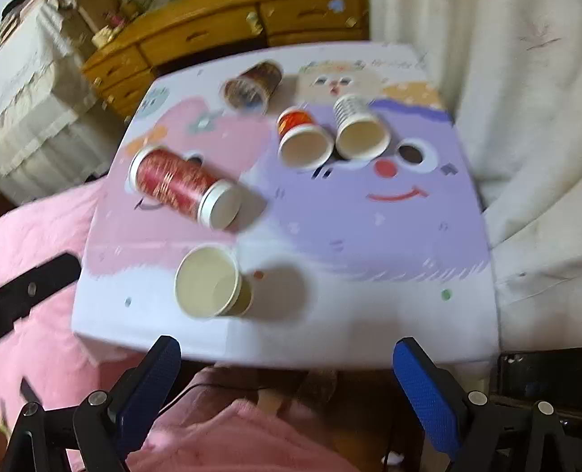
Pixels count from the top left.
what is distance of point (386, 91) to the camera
48.5 cm
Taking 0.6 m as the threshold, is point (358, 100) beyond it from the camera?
no
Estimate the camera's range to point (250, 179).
42.5 cm
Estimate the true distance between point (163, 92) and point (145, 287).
49.8 cm
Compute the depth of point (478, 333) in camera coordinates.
29.5 cm
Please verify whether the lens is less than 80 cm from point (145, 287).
yes
